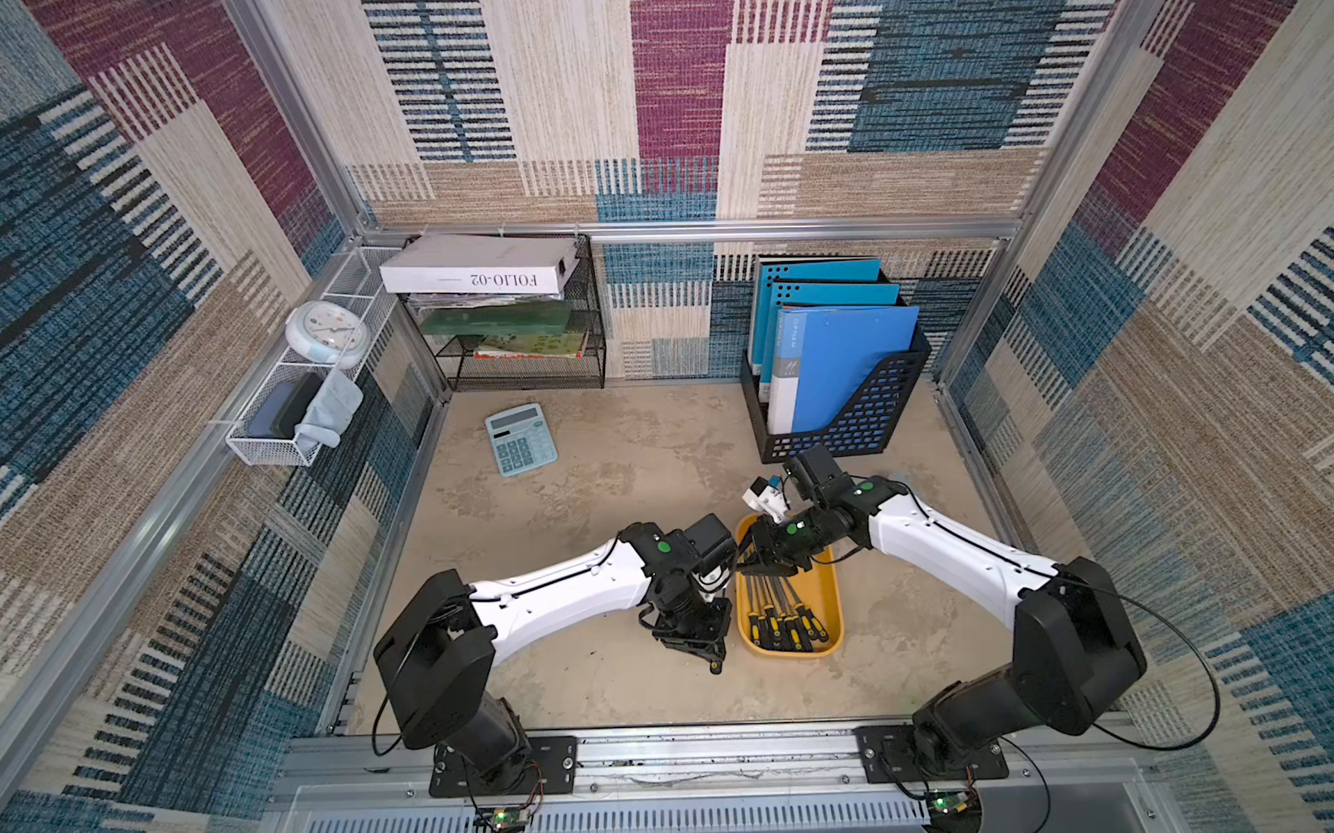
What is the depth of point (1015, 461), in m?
1.028
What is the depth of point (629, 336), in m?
1.172
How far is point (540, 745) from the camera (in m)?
0.766
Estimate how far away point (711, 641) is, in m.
0.668
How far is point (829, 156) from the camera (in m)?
0.878
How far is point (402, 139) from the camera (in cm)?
84.0
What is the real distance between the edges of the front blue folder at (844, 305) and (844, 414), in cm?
19.9
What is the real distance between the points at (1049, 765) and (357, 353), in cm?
115.9
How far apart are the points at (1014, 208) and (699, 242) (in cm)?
57.2
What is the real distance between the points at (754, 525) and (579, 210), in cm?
63.1
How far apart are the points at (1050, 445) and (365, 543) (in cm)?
124.6
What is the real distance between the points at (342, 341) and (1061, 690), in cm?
93.0
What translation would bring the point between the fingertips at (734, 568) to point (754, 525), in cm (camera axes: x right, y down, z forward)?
2.5, -7.2, -4.1
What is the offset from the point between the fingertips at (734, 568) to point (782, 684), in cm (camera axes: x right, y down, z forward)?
7.7, 18.8, 1.8
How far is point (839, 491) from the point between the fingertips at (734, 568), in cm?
21.5
